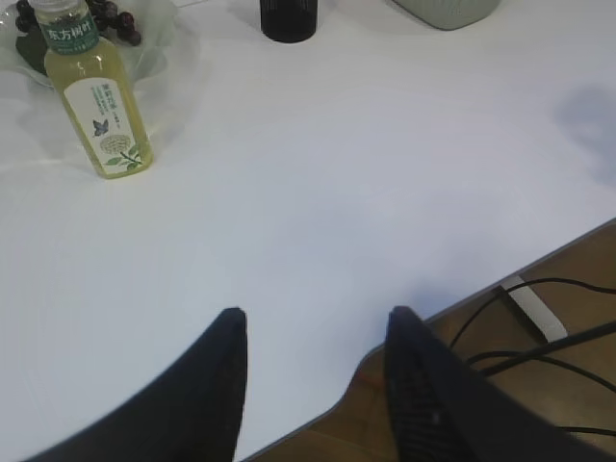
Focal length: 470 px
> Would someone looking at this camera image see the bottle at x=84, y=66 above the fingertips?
Yes.
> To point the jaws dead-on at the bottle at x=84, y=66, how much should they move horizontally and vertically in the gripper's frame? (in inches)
You'd move 7.6 in left and 1.8 in up.
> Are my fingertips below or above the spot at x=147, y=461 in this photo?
In the photo, the fingertips are above the spot at x=147, y=461.
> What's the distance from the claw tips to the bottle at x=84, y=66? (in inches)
About 14.7 in from the bottle at x=84, y=66.
